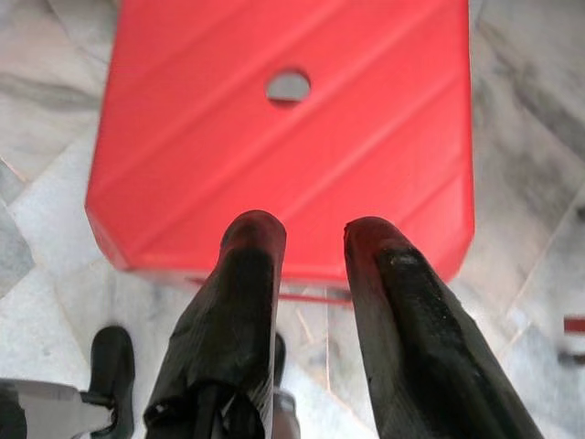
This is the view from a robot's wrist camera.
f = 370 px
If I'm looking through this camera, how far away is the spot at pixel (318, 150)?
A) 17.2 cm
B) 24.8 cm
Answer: B
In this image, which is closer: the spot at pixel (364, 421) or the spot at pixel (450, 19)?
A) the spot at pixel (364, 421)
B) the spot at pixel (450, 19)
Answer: B
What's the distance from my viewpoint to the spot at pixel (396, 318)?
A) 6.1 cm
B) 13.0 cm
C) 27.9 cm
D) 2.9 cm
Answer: A
